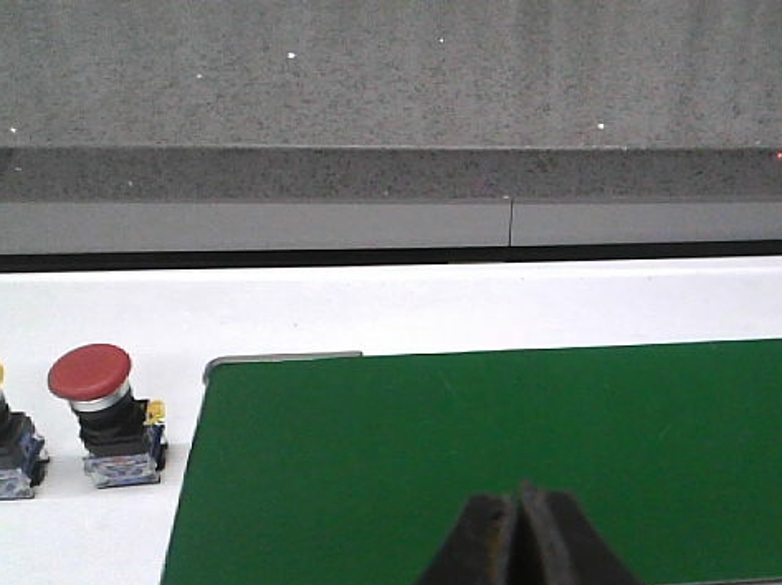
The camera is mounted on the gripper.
Query: To blur out the red button seen at 90,372 for privacy, which half of the image should I blur, right or left?
Result: Left
Query: If the photo were rotated 360 degrees, which side would the red button seen at 90,372 end up on, left or right?
Result: Left
